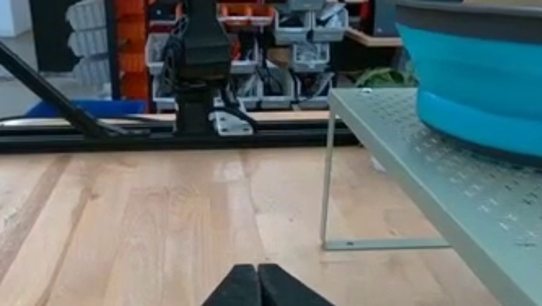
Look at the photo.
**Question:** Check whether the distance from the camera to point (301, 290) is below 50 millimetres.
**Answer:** nope

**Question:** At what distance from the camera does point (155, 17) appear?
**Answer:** 2586 millimetres

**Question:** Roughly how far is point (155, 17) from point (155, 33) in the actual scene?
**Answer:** 82 millimetres

